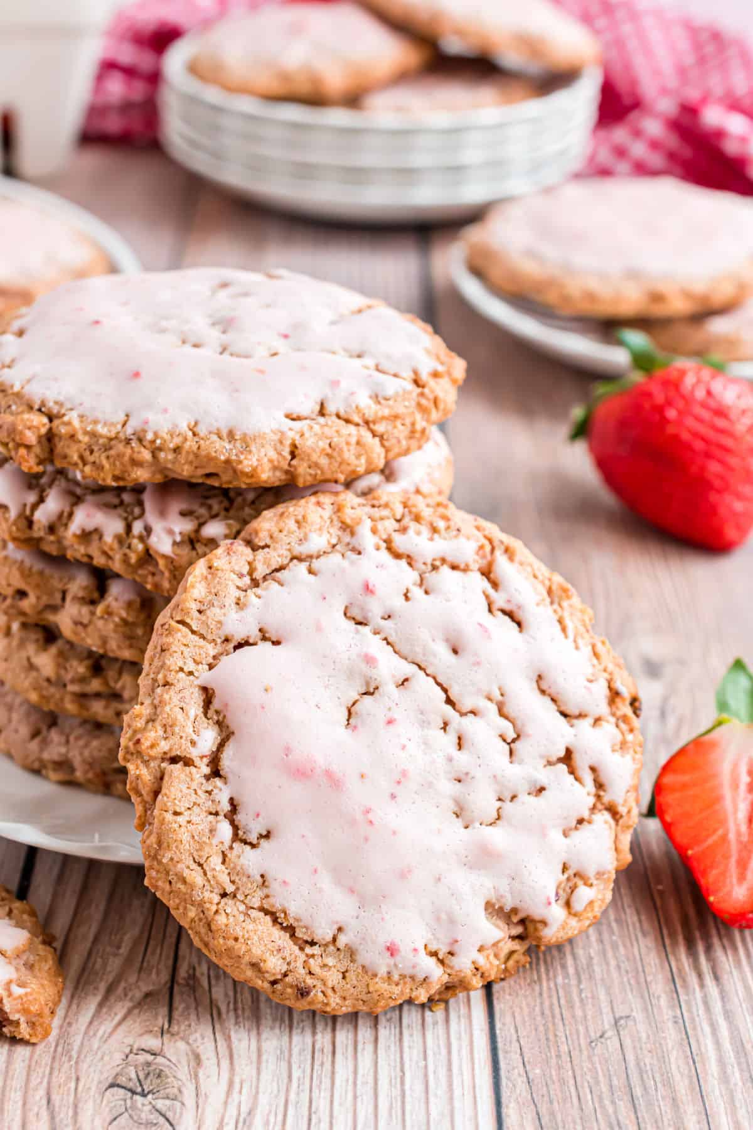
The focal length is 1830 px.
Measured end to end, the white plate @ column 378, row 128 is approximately 15 centimetres.
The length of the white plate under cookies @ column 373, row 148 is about 16 centimetres.
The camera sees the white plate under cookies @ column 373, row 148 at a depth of 66 centimetres.
